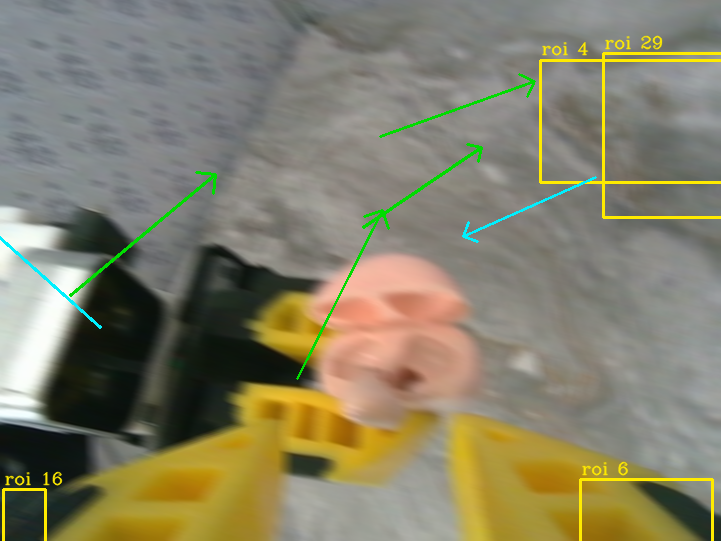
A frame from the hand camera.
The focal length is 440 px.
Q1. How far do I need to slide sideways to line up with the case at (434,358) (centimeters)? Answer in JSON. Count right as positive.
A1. {"right_cm": 1.9}

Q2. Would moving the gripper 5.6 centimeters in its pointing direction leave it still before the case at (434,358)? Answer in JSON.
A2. {"answer": false}

